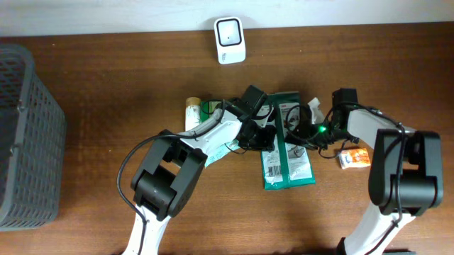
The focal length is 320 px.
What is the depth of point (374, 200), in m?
0.535
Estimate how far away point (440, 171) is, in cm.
50.2
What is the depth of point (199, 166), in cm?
51.3
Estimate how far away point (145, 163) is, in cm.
53.4
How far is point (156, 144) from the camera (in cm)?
53.2
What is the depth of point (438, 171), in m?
0.502
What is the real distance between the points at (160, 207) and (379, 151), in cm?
36.8
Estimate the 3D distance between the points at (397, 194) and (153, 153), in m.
0.390
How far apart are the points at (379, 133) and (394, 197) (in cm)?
10.3
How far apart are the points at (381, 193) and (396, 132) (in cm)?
9.9
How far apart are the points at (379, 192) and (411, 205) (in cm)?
5.2
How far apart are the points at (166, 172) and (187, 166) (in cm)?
5.1
